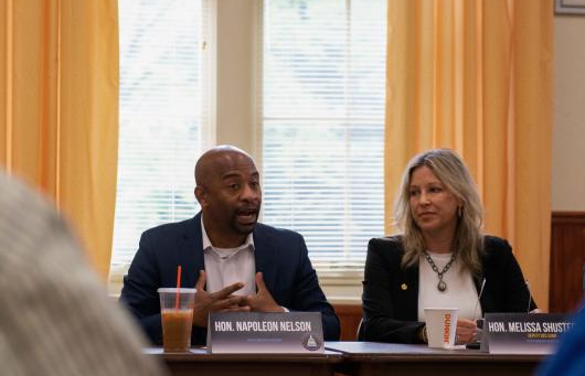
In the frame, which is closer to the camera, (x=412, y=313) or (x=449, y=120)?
(x=412, y=313)

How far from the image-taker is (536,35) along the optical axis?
557cm

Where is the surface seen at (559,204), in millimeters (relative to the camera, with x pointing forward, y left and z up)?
(5745, -1299, -80)

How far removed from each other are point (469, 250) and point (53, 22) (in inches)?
88.6

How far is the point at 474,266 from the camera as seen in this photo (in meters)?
4.05

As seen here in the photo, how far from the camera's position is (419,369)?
3299 mm

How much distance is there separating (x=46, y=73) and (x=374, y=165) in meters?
1.65

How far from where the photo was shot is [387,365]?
3284 millimetres

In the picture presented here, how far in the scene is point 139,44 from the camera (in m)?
5.48

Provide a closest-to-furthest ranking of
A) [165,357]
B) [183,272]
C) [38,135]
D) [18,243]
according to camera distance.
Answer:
[18,243], [165,357], [183,272], [38,135]

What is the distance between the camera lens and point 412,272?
3997 mm

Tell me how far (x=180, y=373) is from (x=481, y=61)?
111 inches

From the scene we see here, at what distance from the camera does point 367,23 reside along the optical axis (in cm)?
567

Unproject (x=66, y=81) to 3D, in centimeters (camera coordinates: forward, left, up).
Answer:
(515, 101, 48)

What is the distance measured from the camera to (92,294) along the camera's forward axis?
2.92ft

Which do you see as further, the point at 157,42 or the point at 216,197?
the point at 157,42

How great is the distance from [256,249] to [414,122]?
5.48 ft

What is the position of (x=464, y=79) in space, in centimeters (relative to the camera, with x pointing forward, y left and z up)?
(547, -80, 51)

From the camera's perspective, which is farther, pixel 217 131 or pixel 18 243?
pixel 217 131

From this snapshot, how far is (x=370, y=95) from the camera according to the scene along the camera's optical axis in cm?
568

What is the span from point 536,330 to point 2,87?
8.98ft

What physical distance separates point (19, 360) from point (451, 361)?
2543 millimetres

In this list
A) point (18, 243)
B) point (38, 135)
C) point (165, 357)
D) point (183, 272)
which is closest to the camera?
point (18, 243)
